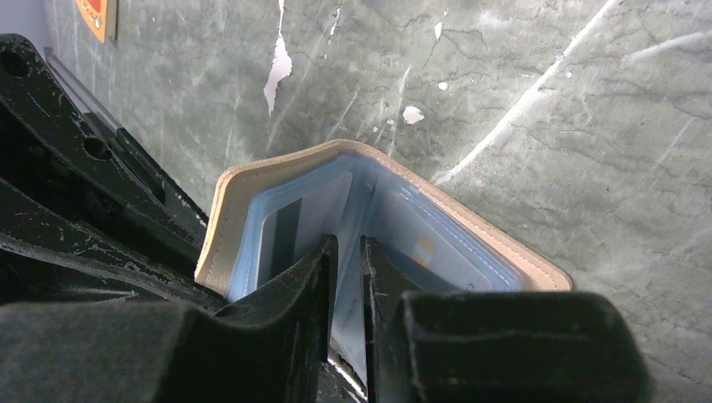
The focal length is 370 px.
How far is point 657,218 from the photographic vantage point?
9.0 centimetres

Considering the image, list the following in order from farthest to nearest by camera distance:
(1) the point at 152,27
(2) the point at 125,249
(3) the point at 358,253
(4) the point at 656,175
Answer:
(1) the point at 152,27 > (3) the point at 358,253 > (2) the point at 125,249 > (4) the point at 656,175

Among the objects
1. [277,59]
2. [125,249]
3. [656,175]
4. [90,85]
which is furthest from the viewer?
[90,85]

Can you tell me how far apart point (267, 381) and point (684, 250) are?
100mm

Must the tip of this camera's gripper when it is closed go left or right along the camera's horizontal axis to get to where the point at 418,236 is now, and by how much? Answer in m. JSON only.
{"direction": "right", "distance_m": 0.026}

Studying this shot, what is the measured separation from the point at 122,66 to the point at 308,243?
12.01 inches

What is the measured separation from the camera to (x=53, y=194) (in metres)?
0.123

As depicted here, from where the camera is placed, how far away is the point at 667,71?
0.083m

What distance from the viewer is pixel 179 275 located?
0.123 metres

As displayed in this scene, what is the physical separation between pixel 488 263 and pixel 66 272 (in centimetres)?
13.7

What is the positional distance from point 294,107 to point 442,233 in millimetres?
97

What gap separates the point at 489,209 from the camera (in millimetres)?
120

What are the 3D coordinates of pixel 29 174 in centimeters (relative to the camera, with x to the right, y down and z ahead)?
(-11.0, -0.8, 11.9)

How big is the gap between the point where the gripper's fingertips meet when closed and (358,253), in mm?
6

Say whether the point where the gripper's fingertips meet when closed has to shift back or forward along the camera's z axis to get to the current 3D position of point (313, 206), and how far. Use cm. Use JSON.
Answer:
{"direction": "back", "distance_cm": 1.8}

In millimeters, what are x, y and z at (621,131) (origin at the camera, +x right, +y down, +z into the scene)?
(66, -17, 91)

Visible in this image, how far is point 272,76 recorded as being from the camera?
0.598 ft

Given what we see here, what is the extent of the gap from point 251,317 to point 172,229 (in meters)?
0.077

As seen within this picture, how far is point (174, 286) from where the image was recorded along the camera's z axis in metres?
0.118

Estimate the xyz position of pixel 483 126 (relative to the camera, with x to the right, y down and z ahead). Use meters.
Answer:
(0.038, -0.023, 0.115)

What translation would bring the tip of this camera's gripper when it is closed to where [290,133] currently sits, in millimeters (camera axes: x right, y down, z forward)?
(-30, -52, 33)

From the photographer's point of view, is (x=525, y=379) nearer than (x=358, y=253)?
Yes

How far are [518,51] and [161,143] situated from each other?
0.290 metres

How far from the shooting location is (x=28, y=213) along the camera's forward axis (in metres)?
0.105

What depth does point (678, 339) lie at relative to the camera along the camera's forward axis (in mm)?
93

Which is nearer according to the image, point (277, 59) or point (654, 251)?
point (654, 251)

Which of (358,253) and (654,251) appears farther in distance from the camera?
(358,253)
